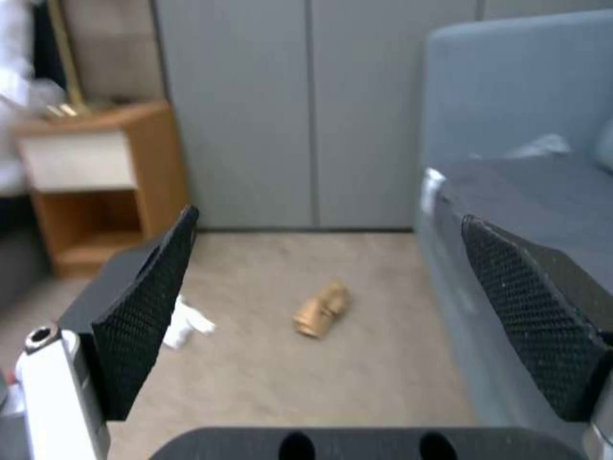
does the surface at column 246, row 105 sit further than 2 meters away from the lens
Nope
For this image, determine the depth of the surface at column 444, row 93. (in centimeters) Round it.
95 centimeters
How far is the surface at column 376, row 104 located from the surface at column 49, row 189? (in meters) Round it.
1.15 meters
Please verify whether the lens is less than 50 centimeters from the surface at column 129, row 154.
Nope
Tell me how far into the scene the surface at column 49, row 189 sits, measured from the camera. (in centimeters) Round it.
103 centimeters
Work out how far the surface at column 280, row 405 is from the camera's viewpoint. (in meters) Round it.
0.70 meters
